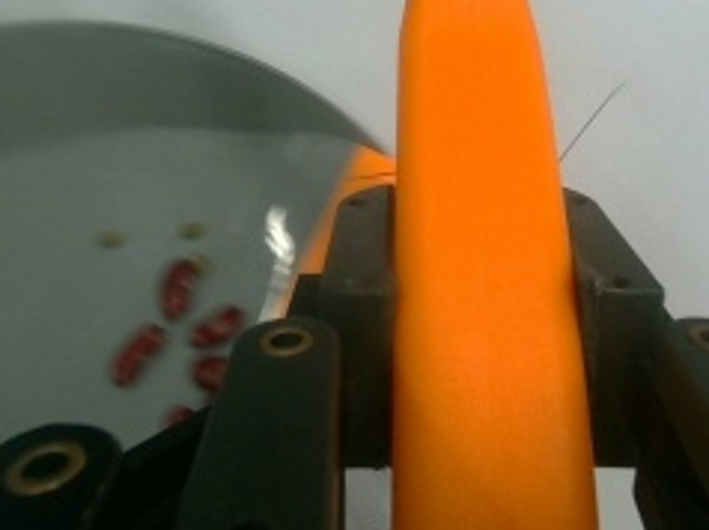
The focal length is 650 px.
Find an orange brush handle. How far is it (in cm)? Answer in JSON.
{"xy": [490, 424], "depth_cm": 7.3}
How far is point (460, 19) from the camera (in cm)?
10.4
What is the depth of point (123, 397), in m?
0.17
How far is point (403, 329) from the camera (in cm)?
8.0
